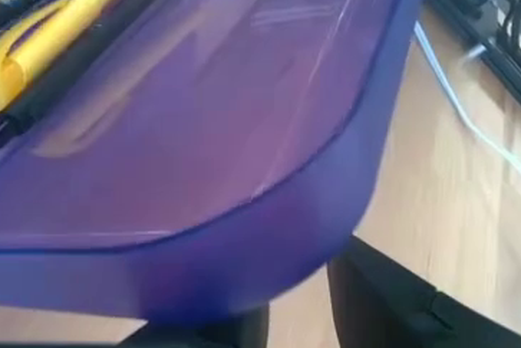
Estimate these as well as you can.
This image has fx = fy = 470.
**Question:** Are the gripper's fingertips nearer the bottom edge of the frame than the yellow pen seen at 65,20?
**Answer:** Yes.

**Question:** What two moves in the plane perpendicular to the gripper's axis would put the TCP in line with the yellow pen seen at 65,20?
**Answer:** Just 8.2 centimeters to the left and 5.2 centimeters up.

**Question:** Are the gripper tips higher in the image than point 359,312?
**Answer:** Yes.

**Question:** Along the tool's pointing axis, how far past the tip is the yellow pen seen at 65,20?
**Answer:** Approximately 9.4 centimeters.

